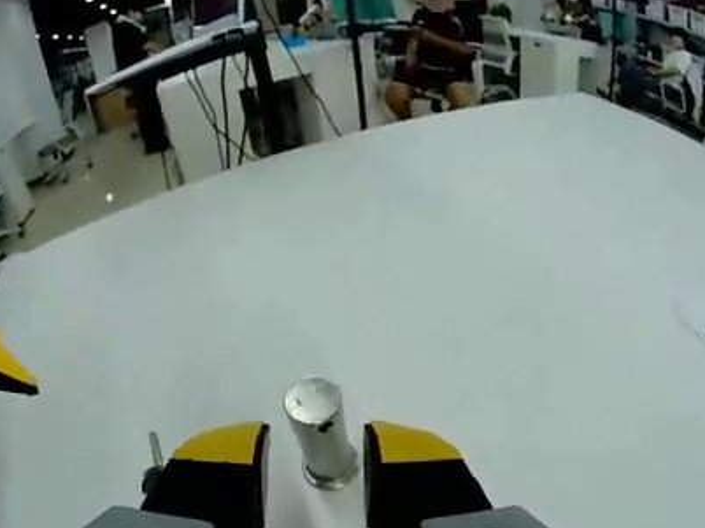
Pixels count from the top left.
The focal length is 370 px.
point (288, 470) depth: 0.15m
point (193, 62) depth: 0.52m
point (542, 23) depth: 3.57m
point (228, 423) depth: 0.18m
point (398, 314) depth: 0.23m
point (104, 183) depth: 2.59m
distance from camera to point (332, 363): 0.20m
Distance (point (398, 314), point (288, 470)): 0.12m
